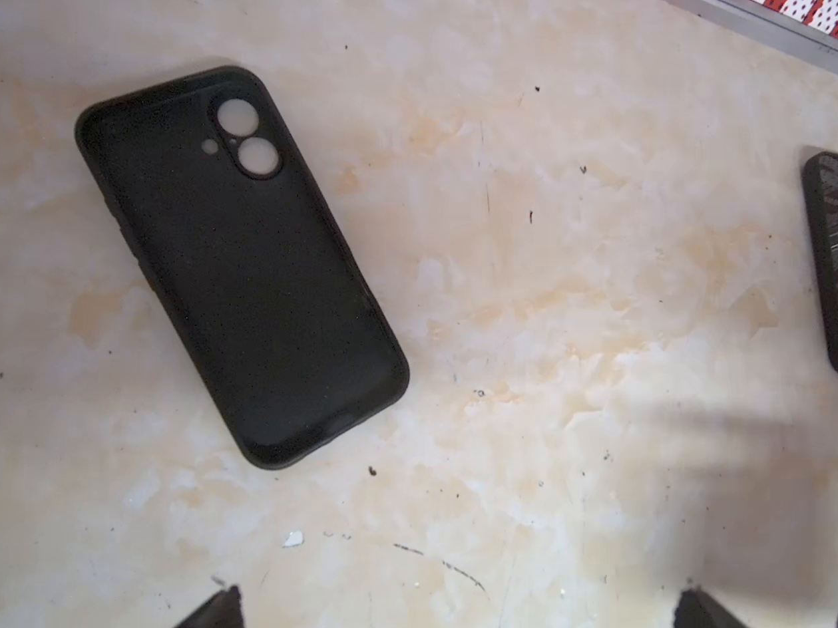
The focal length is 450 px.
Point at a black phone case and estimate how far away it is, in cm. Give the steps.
Location: (247, 265)
Opposite edges: (161, 300), (329, 211)
Span in pixels = sqrt((329 - 161)^2 + (300 - 211)^2) = 190 px
True span: about 7.5 cm
Depth = focal length * true span / span in pixels = 450 * 7.5 / 190 = 17.8 cm
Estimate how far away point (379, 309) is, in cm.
19.9
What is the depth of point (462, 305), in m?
0.222
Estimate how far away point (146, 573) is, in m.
0.164
